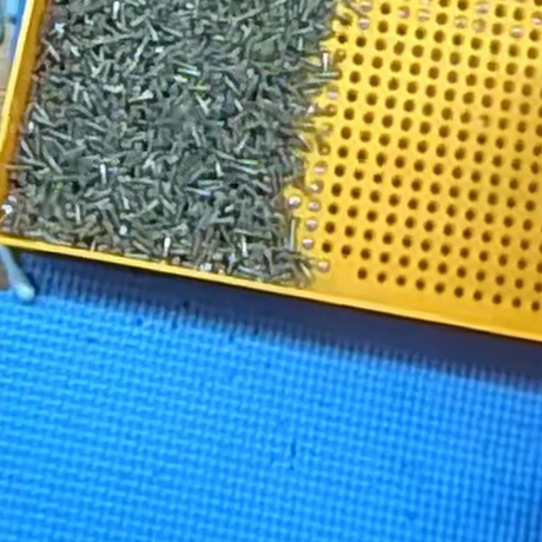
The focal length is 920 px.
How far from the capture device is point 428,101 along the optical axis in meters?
0.337

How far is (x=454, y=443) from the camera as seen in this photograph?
13.51 inches

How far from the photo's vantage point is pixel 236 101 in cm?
31.5

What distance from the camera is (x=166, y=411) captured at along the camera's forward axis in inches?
13.20

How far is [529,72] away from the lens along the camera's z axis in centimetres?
34.1

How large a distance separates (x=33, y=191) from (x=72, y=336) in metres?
0.055

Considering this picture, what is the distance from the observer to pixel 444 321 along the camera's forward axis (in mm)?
337

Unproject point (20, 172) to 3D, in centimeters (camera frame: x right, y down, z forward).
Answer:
(-8.6, -3.4, 31.0)

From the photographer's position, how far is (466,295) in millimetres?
336

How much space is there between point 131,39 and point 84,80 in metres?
0.022

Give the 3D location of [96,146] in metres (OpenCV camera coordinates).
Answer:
(-0.060, -0.043, 0.312)

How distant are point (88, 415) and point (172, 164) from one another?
0.095 meters

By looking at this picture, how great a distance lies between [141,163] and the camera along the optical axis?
0.312 meters

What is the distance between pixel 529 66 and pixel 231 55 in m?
0.112

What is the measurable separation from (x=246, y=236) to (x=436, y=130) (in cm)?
8.1

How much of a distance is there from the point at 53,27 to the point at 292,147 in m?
0.095

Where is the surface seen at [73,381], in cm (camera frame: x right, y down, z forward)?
(-7.1, 3.9, 33.1)

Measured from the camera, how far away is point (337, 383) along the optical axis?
0.340 meters
